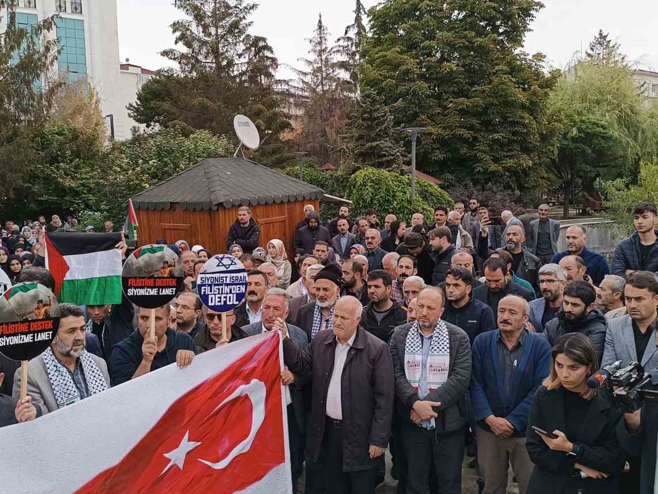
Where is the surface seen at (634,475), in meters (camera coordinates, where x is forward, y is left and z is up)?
(4.28, -1.86, -1.40)

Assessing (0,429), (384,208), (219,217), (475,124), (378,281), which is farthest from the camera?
(475,124)

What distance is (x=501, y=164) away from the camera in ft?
104

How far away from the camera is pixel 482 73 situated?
32094 mm

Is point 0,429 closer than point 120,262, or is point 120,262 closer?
point 0,429

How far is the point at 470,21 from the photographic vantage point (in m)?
32.6

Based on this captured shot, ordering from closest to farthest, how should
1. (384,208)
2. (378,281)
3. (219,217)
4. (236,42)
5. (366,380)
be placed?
(366,380), (378,281), (219,217), (384,208), (236,42)

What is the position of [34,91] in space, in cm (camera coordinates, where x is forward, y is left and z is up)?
(3030, 1322, 697)

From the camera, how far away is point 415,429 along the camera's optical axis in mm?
5256

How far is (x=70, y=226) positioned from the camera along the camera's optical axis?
25.0 m

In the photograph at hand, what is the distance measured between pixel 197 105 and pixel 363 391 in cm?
3668

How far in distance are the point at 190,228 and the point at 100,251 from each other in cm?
868

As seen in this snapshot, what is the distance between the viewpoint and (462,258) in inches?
283

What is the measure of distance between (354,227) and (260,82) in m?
28.7

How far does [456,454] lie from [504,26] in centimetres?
3145

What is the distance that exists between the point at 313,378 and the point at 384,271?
148 cm

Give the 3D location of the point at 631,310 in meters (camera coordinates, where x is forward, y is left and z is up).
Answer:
(5.03, -2.16, -0.45)

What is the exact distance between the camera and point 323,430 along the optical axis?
524 cm

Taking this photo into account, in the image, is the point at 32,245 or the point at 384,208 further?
the point at 384,208

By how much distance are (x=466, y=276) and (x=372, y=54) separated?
30416 millimetres

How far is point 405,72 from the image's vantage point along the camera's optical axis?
3218 cm

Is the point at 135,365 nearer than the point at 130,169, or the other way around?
the point at 135,365

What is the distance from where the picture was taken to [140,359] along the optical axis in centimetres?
512
